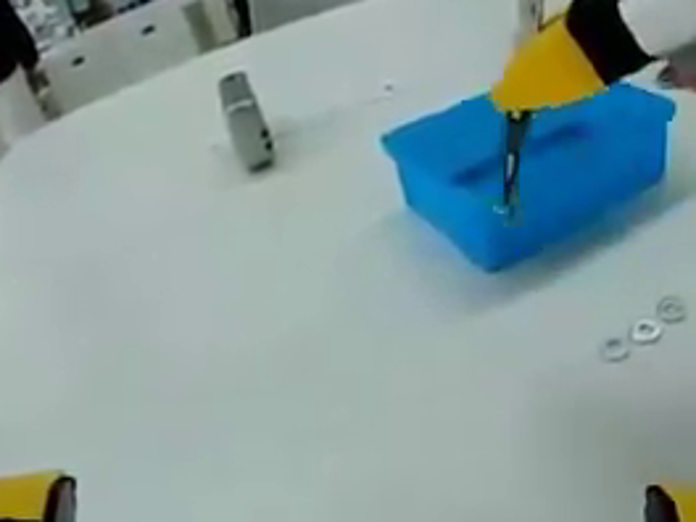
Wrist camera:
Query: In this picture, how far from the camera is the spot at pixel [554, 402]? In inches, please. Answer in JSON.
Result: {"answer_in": 9.2}
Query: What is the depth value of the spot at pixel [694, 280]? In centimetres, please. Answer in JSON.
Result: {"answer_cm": 25.7}
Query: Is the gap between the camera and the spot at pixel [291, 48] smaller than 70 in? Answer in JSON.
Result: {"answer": true}
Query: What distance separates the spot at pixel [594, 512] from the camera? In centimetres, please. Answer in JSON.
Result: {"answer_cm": 18.7}
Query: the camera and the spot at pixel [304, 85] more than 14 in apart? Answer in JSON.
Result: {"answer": true}
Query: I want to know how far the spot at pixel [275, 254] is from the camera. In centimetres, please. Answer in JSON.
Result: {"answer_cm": 39.6}
